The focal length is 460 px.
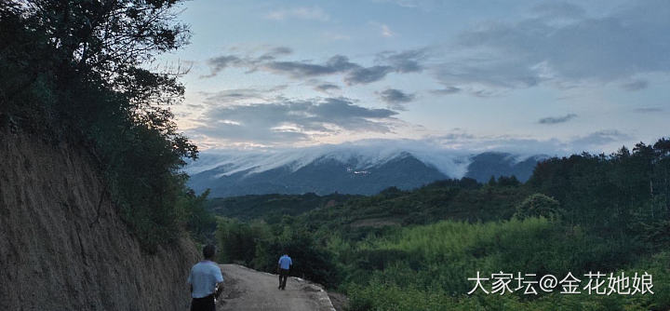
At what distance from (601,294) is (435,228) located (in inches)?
1079

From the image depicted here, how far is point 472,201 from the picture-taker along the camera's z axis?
65.5 metres

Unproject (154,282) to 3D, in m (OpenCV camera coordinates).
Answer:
(-4.90, 3.44, 12.36)

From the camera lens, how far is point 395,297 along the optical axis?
1628 centimetres

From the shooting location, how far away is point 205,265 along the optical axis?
24.9ft

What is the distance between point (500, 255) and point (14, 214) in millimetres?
29912

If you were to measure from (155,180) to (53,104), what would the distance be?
4.54 metres

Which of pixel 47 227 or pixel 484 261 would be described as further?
pixel 484 261

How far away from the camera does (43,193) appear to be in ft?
27.0

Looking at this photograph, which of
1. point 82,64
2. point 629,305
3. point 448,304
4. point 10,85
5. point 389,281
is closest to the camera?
point 10,85

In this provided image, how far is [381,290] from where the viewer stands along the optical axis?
17328mm

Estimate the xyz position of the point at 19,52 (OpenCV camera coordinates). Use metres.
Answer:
(-5.73, -1.86, 8.27)

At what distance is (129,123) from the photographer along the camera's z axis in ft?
37.4

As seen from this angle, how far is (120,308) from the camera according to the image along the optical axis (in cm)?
946

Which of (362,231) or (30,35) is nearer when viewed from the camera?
(30,35)

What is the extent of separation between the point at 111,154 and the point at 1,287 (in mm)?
5109

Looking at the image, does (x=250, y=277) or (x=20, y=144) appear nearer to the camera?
(x=20, y=144)

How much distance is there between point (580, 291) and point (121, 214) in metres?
17.1

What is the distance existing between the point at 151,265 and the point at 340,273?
16.8 meters

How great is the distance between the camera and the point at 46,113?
29.3ft

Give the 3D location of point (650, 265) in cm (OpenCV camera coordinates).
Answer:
(1711, 597, 2472)

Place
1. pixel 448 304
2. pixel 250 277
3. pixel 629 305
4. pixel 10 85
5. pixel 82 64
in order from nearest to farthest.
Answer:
pixel 10 85, pixel 82 64, pixel 629 305, pixel 448 304, pixel 250 277

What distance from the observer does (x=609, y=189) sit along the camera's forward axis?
42.4 metres
